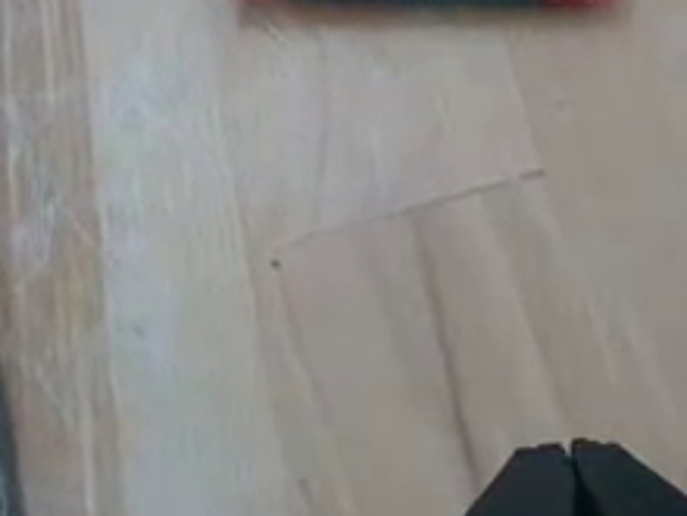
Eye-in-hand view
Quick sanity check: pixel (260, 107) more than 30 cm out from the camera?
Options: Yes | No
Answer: No
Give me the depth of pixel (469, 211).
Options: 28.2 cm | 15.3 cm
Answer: 15.3 cm
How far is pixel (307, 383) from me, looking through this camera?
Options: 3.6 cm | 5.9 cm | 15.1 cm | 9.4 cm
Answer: 15.1 cm
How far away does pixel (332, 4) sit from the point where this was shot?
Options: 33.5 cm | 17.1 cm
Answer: 17.1 cm
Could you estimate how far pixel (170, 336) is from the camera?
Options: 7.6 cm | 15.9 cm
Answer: 15.9 cm
